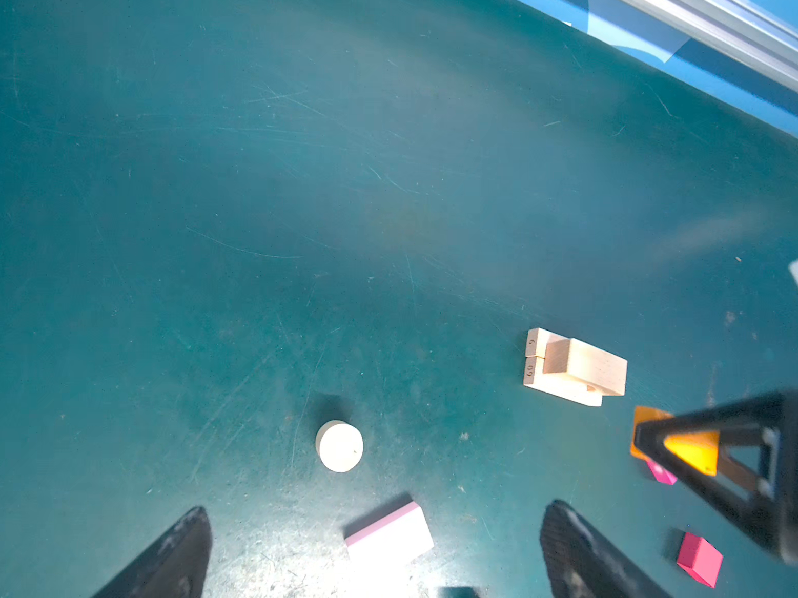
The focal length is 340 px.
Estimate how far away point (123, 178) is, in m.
0.250
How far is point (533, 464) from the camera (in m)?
0.304
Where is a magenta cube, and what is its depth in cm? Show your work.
Position in the image: (701, 560)
Endpoints: (679, 552), (720, 567)
Size in the image = √((720 - 679)² + (567 - 552)²) = 44 px
Physical size ≈ 3.9 cm
Depth = focal length · physical size / size in the image = 340 · 3.9 / 44 = 30.1 cm
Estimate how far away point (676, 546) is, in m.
0.332
